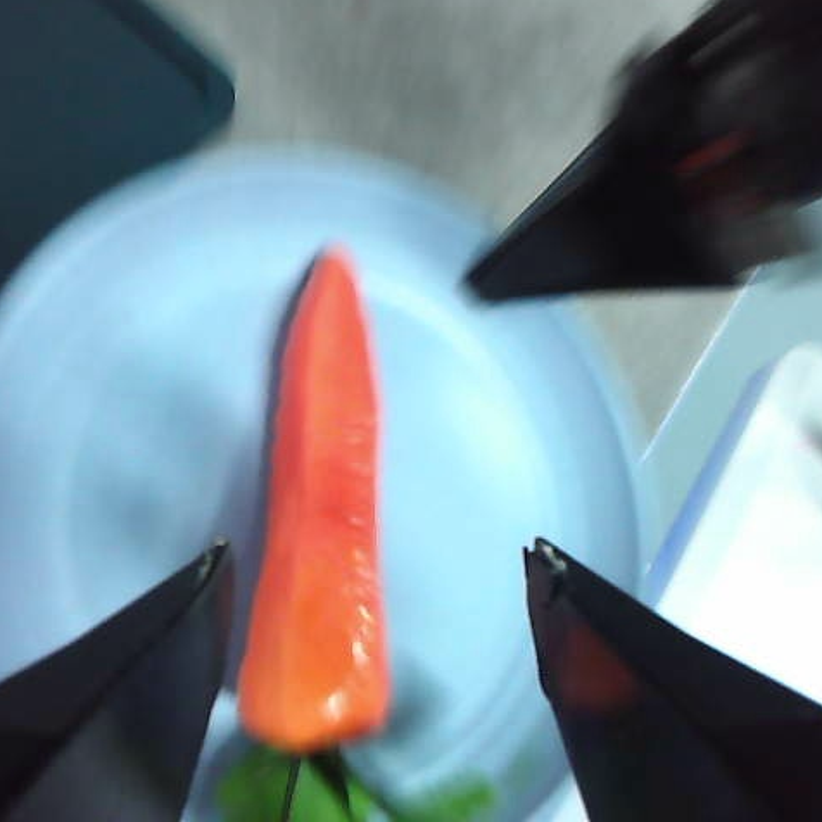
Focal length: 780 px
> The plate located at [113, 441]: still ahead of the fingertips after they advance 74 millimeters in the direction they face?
Yep
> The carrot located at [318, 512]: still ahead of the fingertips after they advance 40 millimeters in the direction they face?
Yep
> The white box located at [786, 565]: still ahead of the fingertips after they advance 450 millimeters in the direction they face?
Nope
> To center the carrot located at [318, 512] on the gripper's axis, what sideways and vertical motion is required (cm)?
1.8 left / 3.1 down
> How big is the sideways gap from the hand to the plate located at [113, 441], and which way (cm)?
8.0 left
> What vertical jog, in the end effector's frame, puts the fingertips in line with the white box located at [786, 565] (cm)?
11.9 down
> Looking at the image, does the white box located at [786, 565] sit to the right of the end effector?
Yep
